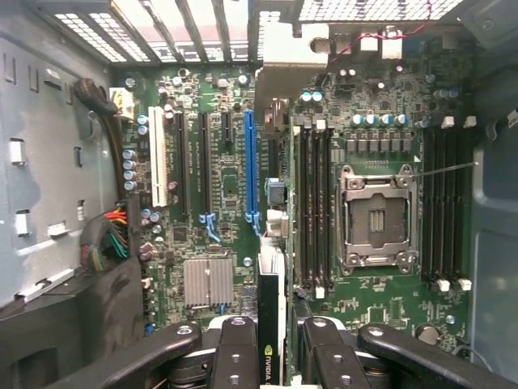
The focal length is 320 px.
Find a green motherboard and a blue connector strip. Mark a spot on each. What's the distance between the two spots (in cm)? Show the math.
Green motherboard: at (223, 121), depth ≈ 28.3 cm
Blue connector strip: at (251, 166), depth ≈ 28.6 cm
Difference across the image ≈ 4.6 cm
Depth difference = 28.6 − 28.3 = 0.3 cm
Distance = √(difference across the image² + depth difference²) = √(4.6² + 0.3²) = 4.6 cm
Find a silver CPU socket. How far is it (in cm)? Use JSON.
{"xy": [377, 216], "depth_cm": 29.4}
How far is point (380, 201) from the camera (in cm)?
29.3
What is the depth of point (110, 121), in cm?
26.9
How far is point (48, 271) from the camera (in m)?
0.189
